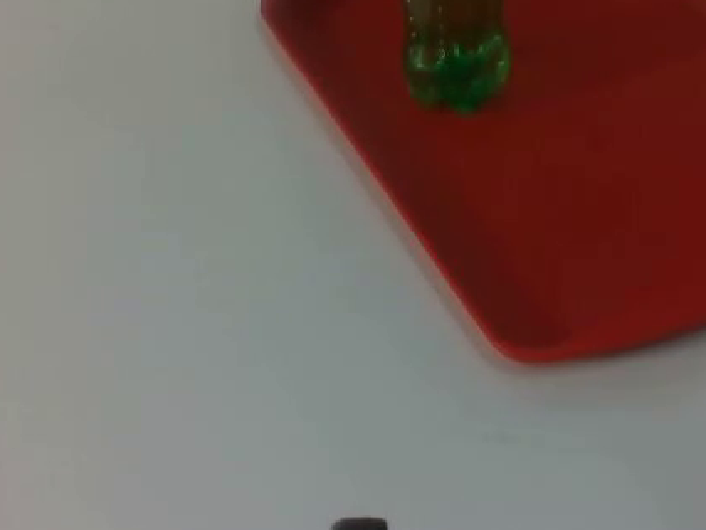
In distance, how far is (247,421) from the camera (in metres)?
0.47

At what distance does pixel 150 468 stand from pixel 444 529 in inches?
5.26

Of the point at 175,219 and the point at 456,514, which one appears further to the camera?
the point at 175,219

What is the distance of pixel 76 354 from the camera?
50.7cm

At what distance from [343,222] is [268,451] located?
0.14 meters

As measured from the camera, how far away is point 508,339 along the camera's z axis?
18.62 inches

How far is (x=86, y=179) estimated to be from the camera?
0.59 meters

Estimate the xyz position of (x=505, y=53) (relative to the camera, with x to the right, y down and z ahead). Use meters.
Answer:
(0.086, -0.120, 0.584)

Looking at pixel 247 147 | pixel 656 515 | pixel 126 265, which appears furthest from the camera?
pixel 247 147

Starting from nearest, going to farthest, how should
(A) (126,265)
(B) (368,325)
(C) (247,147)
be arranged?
(B) (368,325)
(A) (126,265)
(C) (247,147)

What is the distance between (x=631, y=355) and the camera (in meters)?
0.47

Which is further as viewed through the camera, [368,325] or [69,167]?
[69,167]

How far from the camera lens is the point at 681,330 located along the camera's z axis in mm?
481

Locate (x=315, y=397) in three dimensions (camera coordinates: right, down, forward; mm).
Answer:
(-17, 61, 475)

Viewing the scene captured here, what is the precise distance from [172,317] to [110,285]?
0.04 m

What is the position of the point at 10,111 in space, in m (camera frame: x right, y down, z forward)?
(-0.202, -0.090, 0.634)

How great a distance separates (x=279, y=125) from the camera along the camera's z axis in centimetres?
60.4

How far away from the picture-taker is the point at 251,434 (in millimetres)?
466

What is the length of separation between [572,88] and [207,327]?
0.26 m

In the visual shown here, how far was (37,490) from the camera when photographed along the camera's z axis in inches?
18.09

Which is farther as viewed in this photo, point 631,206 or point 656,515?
point 631,206

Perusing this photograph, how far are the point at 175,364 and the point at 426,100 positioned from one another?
0.21 meters

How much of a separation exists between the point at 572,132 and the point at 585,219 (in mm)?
67
